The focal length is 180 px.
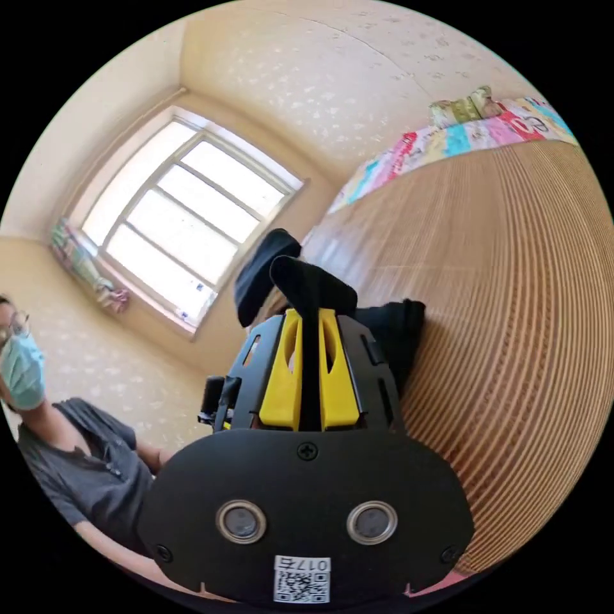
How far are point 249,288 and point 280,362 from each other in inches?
25.58

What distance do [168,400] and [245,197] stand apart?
2.094 m

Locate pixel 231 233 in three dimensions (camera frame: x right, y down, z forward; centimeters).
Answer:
(-81.7, -84.6, 171.6)

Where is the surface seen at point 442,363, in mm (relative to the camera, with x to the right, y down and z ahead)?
(188, 70, 203)

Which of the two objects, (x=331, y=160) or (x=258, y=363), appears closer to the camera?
(x=258, y=363)

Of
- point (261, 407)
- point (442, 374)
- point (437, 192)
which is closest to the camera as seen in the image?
point (261, 407)

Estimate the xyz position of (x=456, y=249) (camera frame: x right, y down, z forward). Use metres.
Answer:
(0.288, -0.123, 0.261)

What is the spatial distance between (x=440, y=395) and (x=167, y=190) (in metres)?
2.566

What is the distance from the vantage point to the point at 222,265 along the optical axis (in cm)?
173.3

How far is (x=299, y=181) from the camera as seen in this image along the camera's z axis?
1.661 m

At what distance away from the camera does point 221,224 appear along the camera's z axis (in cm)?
166.8

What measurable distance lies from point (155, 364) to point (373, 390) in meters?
1.832

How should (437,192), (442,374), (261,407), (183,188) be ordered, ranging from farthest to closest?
(183,188) → (437,192) → (442,374) → (261,407)

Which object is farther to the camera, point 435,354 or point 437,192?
point 437,192

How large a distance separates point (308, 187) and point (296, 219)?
42.1cm

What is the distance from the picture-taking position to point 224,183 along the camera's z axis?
1.592 meters

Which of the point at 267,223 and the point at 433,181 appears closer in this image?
the point at 433,181

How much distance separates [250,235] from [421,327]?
6.218ft

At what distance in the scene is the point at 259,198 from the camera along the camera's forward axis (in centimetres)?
176.4

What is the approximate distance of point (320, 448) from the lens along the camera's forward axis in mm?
45

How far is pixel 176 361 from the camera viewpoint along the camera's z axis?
4.843ft

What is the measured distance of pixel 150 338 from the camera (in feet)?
4.574

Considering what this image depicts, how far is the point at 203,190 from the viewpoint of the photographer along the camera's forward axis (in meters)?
1.519
